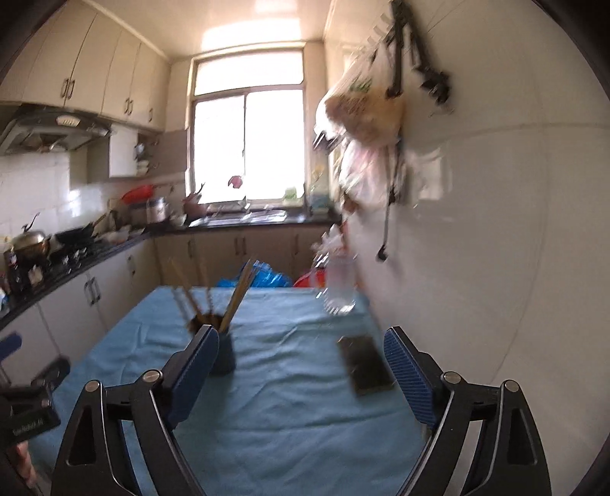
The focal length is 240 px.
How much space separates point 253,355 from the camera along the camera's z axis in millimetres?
454

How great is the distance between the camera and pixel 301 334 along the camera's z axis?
20.60 inches

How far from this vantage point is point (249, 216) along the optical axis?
1.858 m

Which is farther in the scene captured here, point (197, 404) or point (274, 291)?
point (274, 291)

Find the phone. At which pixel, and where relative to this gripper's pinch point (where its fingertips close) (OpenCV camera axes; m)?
(365, 363), offset (0.125, 0.157, 0.283)

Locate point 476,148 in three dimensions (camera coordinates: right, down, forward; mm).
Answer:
(310, -202, 288)

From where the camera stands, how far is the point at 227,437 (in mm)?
262

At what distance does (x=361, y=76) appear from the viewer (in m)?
0.491

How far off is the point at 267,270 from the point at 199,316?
2.312 feet

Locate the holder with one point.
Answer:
(223,352)

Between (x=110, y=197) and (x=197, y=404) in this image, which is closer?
(x=197, y=404)

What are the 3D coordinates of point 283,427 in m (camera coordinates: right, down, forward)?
(-0.027, 0.247, 0.289)

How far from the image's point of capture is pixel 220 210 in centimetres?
207.7

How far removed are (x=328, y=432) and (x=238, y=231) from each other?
146.6cm

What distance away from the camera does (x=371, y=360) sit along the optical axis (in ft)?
1.367

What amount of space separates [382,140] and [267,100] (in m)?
1.847

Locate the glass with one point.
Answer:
(340,287)

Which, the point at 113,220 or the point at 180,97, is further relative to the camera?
the point at 180,97

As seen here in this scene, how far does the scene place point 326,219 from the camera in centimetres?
162.0

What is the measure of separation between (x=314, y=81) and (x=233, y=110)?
828 mm
